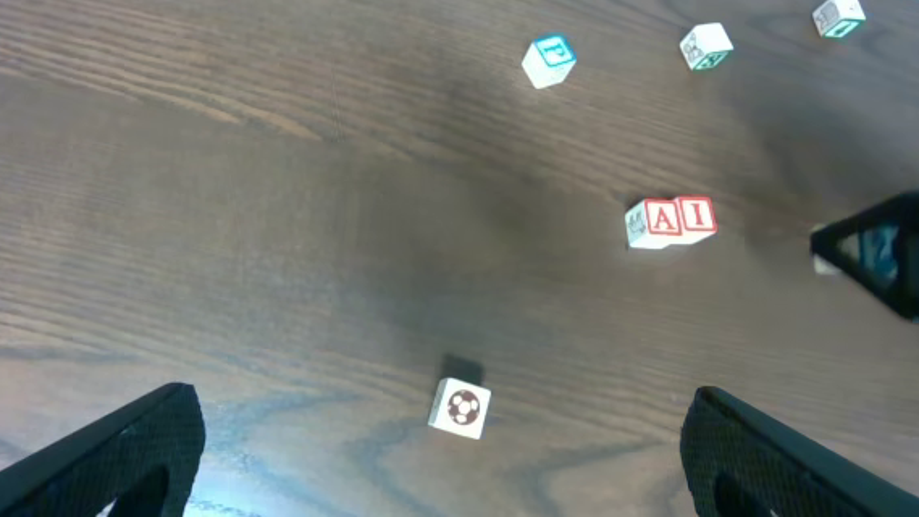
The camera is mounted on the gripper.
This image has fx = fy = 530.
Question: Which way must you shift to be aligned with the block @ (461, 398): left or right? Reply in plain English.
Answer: Horizontally, the block @ (461, 398) is offset from the gripper to the right.

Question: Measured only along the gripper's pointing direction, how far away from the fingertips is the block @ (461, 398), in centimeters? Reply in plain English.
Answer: Counting only the direction the gripper points, the block @ (461, 398) is ahead of the jaw tips by 18.0 centimeters.

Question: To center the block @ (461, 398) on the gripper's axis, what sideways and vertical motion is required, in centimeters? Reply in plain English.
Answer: Aligning the claw with the block @ (461, 398) in the gripper's frame takes 1.5 centimeters to the right and 17.2 centimeters down.

